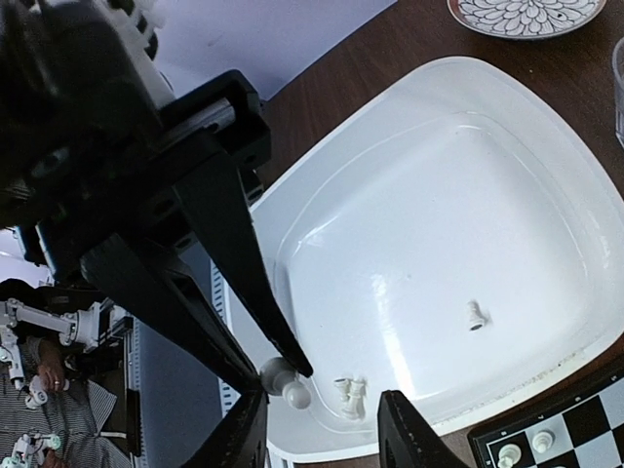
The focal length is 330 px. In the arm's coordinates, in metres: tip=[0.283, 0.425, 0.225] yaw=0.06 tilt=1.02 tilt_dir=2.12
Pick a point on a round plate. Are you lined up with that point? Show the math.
Round plate: pixel (525, 19)
Going straight down, the gripper lands at: (471, 375)
Offset right in the picture: about 0.167 m
Offset up in the picture: about 0.348 m
Picture right, in the arm's axes = (cos(yaw), sin(yaw)) = (cos(0.06), sin(0.06)) = (0.998, 0.060)
Picture up, in the arm's axes = (-sin(yaw), cos(yaw)) = (-0.060, 0.998)
Move = offset right * picture right + offset up * picture up = 0.167 * (0.998, 0.060) + 0.348 * (-0.060, 0.998) = (0.146, 0.357) m
Target = tip + move = (0.283, 0.425) + (0.146, 0.357) = (0.429, 0.782) m
Length of the move = sqrt(0.146^2 + 0.357^2) = 0.386 m
Lined up (within 0.02 m)? 0.386 >= 0.02, so no
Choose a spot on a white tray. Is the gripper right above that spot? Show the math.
White tray: pixel (455, 194)
Going straight down, the gripper lands at: (471, 375)
Offset right in the picture: about 0.012 m, after correcting for the viewing angle (in raw pixels, the point is left of the landing spot)
Offset up in the picture: about 0.168 m
Picture right, in the arm's axes = (cos(yaw), sin(yaw)) = (cos(0.06), sin(0.06)) = (0.998, 0.060)
Picture up, in the arm's axes = (-sin(yaw), cos(yaw)) = (-0.060, 0.998)
Move = offset right * picture right + offset up * picture up = 0.012 * (0.998, 0.060) + 0.168 * (-0.060, 0.998) = (0.002, 0.168) m
Target = tip + move = (0.283, 0.425) + (0.002, 0.168) = (0.285, 0.593) m
Length of the move = sqrt(0.002^2 + 0.168^2) = 0.168 m
Lined up (within 0.02 m)? 0.168 >= 0.02, so no
